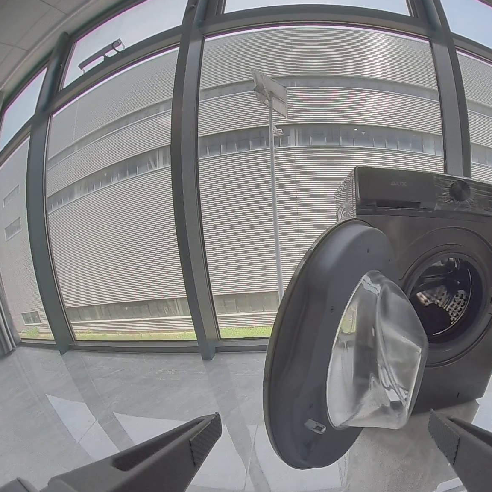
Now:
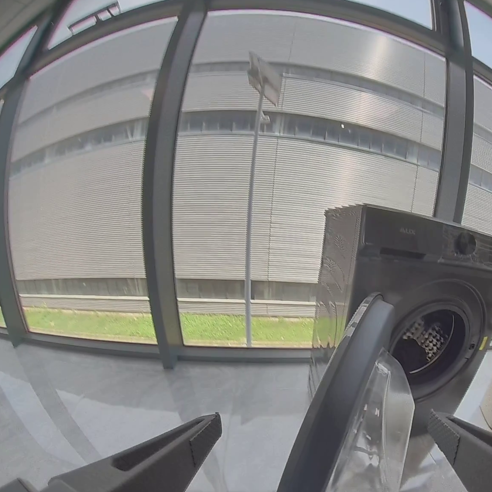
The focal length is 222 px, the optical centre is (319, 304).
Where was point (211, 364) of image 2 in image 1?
[246, 353]
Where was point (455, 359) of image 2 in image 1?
[477, 315]
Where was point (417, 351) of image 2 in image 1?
[438, 313]
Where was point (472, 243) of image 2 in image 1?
[466, 189]
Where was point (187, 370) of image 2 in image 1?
[225, 359]
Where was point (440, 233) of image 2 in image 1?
[431, 182]
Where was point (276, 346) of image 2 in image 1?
hidden
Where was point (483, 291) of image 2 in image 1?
[490, 237]
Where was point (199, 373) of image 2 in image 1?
[235, 361]
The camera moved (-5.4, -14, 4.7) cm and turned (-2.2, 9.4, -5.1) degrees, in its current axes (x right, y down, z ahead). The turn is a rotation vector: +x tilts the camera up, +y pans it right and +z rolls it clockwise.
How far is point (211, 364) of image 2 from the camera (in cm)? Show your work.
In image 1: (246, 353)
Lens distortion: too large to triangulate
Estimated depth ≈ 114.1 cm
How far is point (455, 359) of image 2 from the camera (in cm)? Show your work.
In image 1: (477, 315)
Lens distortion: too large to triangulate
Estimated depth ≈ 67.5 cm
